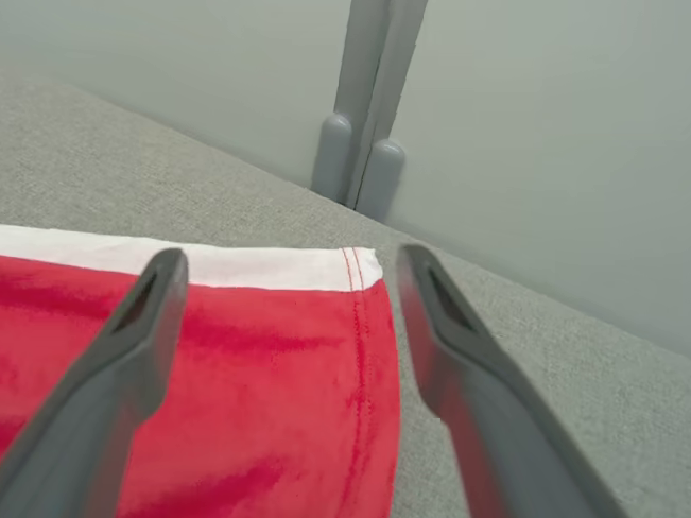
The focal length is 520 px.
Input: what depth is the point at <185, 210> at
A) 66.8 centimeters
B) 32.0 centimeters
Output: B)
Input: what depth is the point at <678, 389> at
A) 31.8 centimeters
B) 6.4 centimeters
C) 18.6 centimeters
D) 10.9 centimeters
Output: A)
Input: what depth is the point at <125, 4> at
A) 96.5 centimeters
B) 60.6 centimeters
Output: B)
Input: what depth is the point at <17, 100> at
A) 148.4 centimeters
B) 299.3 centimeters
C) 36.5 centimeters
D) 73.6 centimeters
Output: C)
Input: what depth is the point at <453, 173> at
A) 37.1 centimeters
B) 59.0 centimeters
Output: B)
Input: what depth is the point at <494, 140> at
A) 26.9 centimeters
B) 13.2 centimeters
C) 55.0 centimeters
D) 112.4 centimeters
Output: C)
